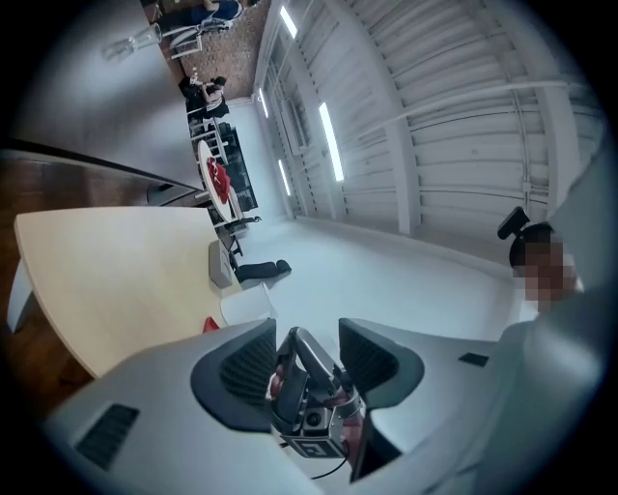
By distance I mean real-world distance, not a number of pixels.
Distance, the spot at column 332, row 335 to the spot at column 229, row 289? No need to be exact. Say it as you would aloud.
Seventy-eight centimetres
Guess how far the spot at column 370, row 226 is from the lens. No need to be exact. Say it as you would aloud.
Two hundred forty-three centimetres
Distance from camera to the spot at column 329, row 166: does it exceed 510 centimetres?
No
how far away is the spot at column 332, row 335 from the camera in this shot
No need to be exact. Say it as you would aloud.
Ninety-five centimetres
